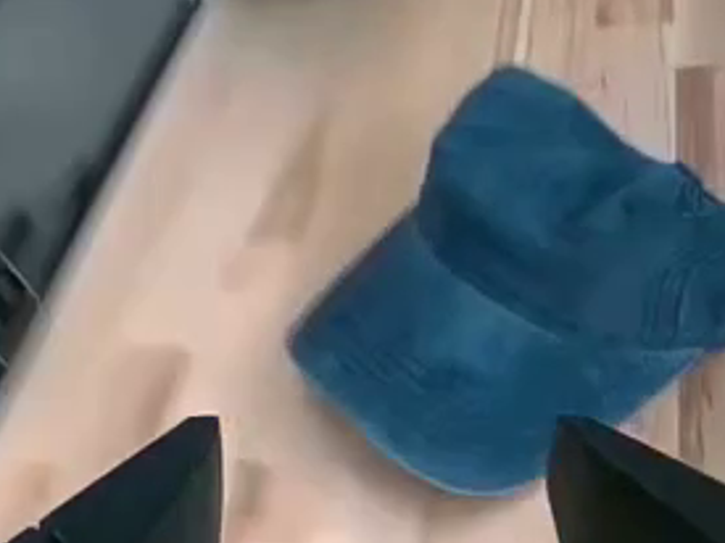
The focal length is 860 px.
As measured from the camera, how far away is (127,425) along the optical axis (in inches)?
15.53

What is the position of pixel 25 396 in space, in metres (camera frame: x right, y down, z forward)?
(-0.170, 0.063, 0.419)

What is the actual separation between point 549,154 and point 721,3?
20.5 cm

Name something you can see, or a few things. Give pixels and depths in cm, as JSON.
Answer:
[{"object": "hat", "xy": [568, 278], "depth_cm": 33.1}]

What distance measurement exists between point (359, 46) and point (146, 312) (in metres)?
0.229

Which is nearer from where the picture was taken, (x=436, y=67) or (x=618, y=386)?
(x=618, y=386)

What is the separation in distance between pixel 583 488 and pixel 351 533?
0.257 m

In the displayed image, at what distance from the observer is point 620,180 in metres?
0.365

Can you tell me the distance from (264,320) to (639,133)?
21.6 centimetres

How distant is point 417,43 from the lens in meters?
0.543

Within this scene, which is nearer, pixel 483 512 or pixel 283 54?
pixel 483 512

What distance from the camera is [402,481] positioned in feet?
1.145

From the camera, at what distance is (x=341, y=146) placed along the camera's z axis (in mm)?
495

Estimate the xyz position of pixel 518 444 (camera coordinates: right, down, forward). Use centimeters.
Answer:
(5.8, 6.5, 32.3)

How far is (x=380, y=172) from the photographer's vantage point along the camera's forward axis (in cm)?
47.3

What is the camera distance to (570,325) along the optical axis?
1.090ft

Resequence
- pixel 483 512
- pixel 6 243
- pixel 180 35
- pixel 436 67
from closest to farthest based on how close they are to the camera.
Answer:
pixel 483 512 < pixel 6 243 < pixel 436 67 < pixel 180 35

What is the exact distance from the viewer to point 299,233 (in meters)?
0.457
